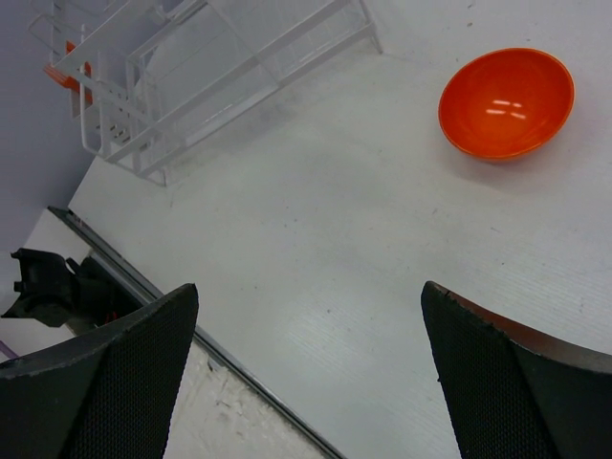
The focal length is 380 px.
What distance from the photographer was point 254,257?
0.482 metres

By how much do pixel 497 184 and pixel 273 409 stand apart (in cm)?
33.7

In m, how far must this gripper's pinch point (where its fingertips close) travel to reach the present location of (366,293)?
0.266

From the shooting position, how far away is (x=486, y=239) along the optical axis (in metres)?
0.366

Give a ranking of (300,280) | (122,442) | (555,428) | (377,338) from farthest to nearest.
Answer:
1. (300,280)
2. (377,338)
3. (122,442)
4. (555,428)

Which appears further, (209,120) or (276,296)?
(209,120)

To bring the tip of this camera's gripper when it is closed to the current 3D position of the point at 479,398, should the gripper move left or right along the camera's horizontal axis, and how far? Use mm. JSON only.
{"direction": "right", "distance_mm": 45}

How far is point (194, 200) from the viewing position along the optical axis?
55.9 centimetres

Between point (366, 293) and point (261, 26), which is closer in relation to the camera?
point (366, 293)

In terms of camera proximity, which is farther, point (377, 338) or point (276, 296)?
point (276, 296)

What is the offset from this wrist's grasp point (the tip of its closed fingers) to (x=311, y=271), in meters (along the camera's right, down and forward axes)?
(-0.002, 0.024, 0.293)

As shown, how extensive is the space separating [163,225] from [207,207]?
87 mm

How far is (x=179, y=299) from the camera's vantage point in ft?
0.417

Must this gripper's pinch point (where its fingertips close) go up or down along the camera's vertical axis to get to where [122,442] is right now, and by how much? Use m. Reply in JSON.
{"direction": "down", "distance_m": 0.032}

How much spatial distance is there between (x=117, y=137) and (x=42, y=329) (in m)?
0.360

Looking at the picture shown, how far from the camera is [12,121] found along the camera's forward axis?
25.34 inches

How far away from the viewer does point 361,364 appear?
0.388 meters

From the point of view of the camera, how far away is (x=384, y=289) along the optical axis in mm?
398

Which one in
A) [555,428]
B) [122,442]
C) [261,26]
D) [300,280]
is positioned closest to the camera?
[555,428]

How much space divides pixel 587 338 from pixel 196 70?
64.6 cm

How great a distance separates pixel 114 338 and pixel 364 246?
0.347 m

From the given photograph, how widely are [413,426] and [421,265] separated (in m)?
0.155

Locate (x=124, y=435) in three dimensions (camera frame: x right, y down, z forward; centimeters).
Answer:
(-4.6, 4.9, 9.0)

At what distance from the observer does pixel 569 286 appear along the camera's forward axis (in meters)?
0.326

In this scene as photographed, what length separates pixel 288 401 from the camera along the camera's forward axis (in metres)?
0.413

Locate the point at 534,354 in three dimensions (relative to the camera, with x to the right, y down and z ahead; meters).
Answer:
(0.046, 0.025, 0.077)

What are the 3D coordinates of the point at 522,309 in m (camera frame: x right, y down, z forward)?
(0.189, 0.067, 0.337)
